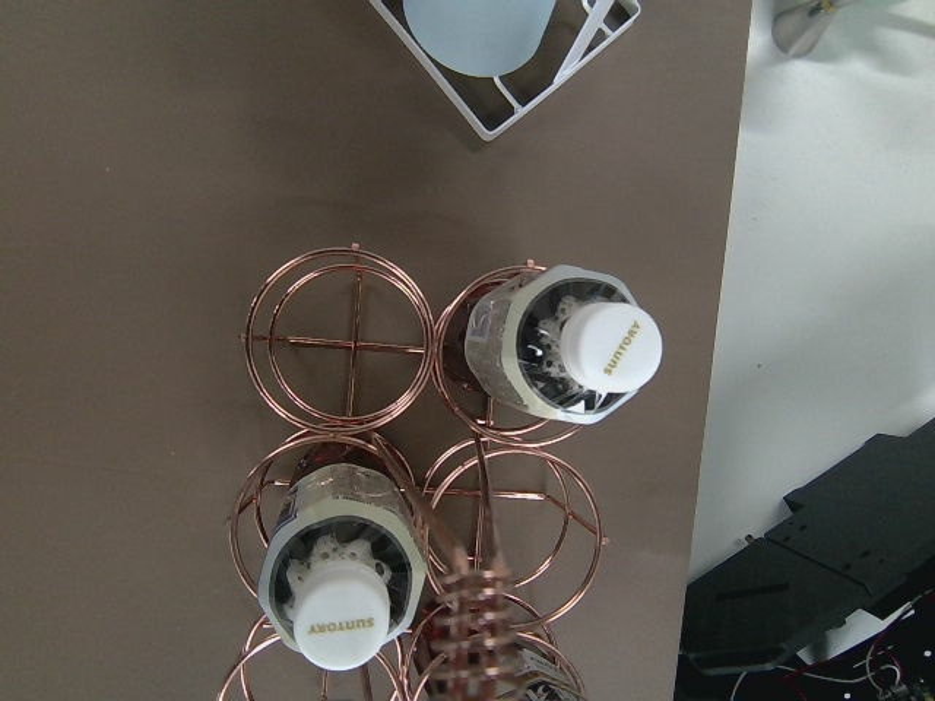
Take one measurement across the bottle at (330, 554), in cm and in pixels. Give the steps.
True span ~ 5.8 cm
Edges: (273, 536), (422, 585)
Apparent span = sqrt((422 - 273)**2 + (585 - 536)**2) = 157 px
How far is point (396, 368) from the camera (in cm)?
43.0
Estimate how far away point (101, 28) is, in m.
0.41
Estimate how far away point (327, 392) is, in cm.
42.5
